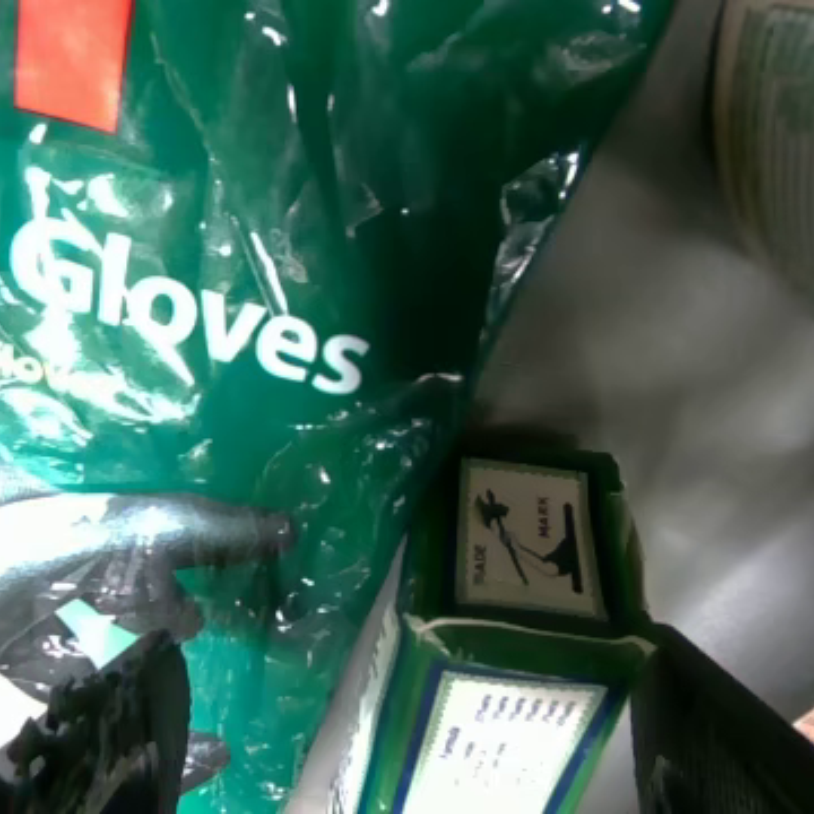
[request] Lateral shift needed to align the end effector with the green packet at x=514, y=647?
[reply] right 0.012 metres
